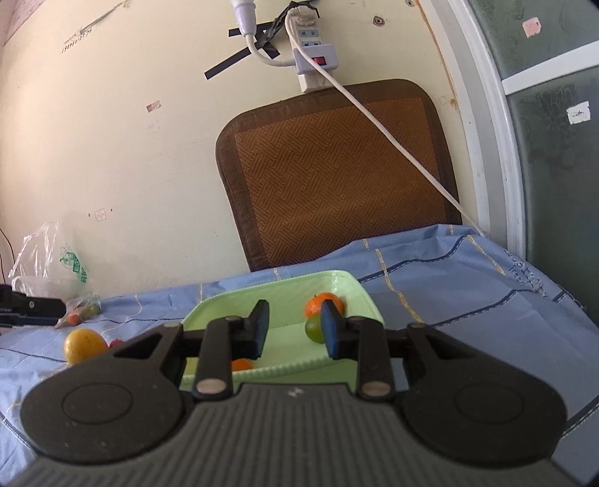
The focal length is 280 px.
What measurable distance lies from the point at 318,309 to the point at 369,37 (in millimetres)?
470

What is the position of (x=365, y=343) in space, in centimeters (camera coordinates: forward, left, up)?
(7.9, -2.2, -3.1)

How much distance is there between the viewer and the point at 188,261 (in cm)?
52.0

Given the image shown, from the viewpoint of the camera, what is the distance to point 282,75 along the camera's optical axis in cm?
42.7

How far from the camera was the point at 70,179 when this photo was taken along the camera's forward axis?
50.7 cm

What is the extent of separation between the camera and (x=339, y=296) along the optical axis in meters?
0.29

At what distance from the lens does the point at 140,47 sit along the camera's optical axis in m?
0.43

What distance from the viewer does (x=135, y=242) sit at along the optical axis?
0.52 meters

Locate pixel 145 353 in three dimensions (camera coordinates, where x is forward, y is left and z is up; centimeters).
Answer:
(7.4, 4.6, -3.5)

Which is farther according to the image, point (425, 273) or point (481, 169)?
point (481, 169)

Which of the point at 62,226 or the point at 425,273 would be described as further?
the point at 62,226

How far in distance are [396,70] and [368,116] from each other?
0.18m

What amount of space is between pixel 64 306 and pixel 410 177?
507 mm

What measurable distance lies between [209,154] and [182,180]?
71 mm

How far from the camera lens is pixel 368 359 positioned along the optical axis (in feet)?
0.23

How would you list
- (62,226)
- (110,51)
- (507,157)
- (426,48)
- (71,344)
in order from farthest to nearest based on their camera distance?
(62,226) → (110,51) → (426,48) → (507,157) → (71,344)

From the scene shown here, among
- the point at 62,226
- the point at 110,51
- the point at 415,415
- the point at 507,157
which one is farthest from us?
the point at 62,226

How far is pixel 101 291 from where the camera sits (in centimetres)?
55.9

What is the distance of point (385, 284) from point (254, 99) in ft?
1.21

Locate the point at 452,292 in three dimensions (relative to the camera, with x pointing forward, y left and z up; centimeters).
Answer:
(28.2, -18.5, -6.0)

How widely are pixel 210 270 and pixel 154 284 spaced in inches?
5.59

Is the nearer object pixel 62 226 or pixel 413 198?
pixel 413 198

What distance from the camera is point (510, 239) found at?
1.178ft
